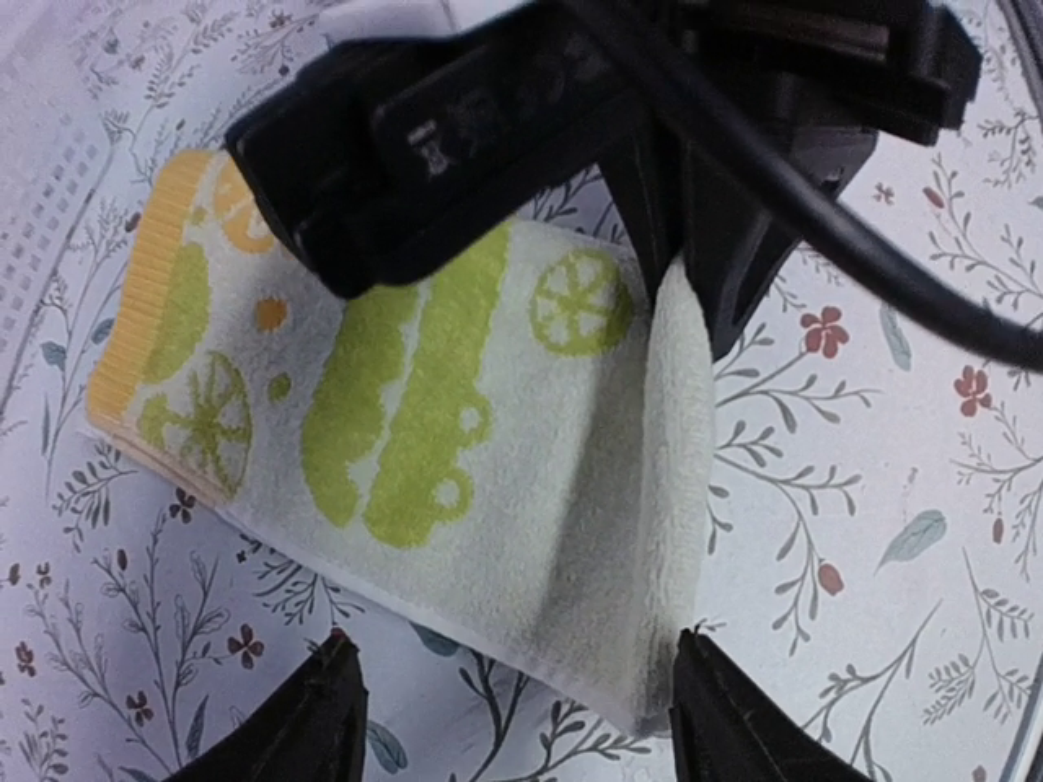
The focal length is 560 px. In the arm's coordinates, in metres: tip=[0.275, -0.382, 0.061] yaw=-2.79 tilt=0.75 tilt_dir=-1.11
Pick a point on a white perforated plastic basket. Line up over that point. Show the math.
White perforated plastic basket: at (56, 175)
Spot straight below the gripper: (536, 630)
Gap right in the image ≈ -0.223 m
Gap up in the image ≈ 0.172 m
Image right, in the arm's axes = (cos(yaw), sin(yaw)) = (cos(-2.79), sin(-2.79)) = (-0.939, -0.344)
Image up, in the arm's axes = (-sin(yaw), cos(yaw)) = (0.344, -0.939)
Move = gap right × image right + gap up × image up = -0.223 × (-0.939, -0.344) + 0.172 × (0.344, -0.939) = (0.269, -0.085) m
Goal = tip + move = (0.275, -0.382) + (0.269, -0.085) = (0.544, -0.467) m
Distance to move = √(0.269² + (-0.085)²) = 0.282 m
Lined up already (within 0.02 m)? 0.282 ≥ 0.02, so no
